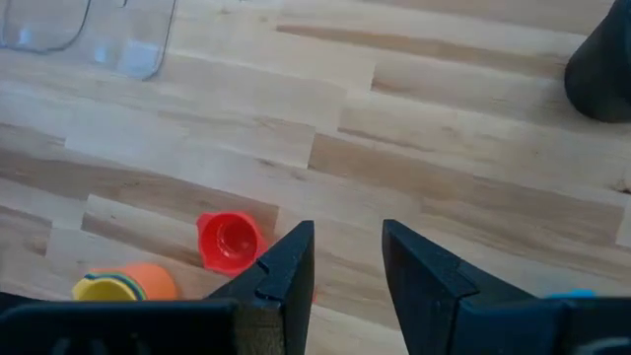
Q: I want to know how far point (216,83) is from the camera.
A: 13.8 inches
Q: From this vantage point, how far off is point (606,131)?
A: 11.2 inches
Q: How far is point (166,186) from me, looking through this camera?
A: 14.1 inches
Q: Is point (546,156) more distant from the camera than 20 inches?
A: no
Q: Can you estimate how far point (546,156) is from point (205,170)?
A: 13.4 inches
Q: Report the depth value at point (205,170).
A: 13.8 inches
Q: Which sits in front relative to the camera, point (566,57) or point (160,221)?
A: point (566,57)
